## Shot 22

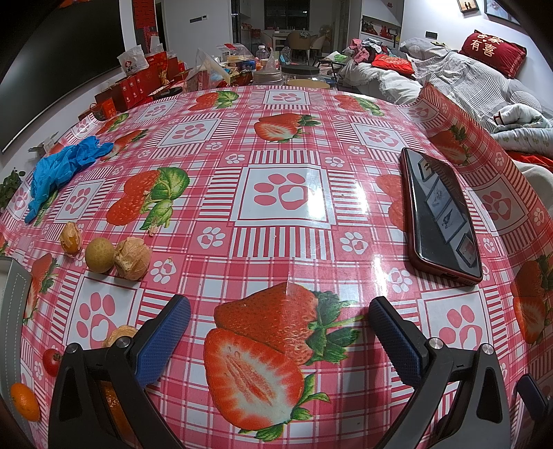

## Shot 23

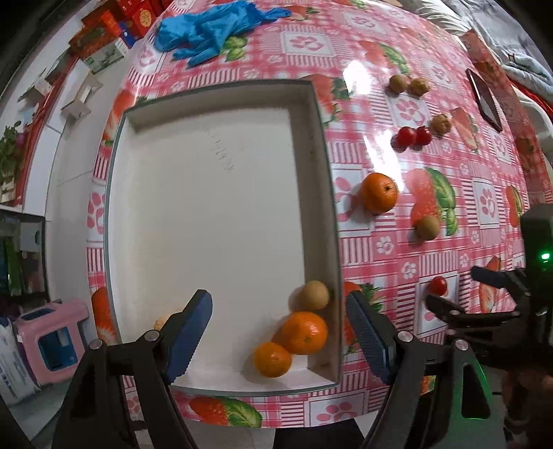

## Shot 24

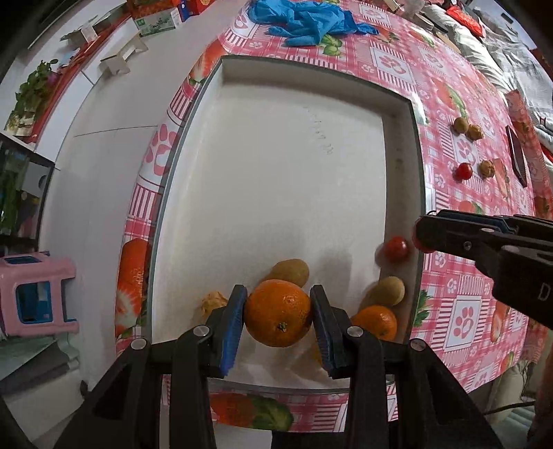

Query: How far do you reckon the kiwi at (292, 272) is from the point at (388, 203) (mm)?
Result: They're about 115 millimetres apart.
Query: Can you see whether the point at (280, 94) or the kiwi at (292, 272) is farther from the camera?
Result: Farther: the point at (280, 94)
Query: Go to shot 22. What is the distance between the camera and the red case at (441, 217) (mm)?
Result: I'd estimate 183 millimetres.
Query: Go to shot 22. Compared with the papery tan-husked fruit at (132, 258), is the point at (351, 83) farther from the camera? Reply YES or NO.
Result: YES
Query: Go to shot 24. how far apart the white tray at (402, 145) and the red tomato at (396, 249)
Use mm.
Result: ~115 millimetres
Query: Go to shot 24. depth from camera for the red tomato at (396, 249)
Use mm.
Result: Close to 166 millimetres.
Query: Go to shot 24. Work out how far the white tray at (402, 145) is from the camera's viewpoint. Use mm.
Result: Estimated at 187 millimetres.
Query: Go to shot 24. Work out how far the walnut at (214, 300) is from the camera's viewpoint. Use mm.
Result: Roughly 145 millimetres.
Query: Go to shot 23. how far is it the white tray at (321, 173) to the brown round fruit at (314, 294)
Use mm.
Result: ~104 millimetres
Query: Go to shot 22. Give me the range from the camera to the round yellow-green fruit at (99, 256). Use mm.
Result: 135 millimetres, roughly.
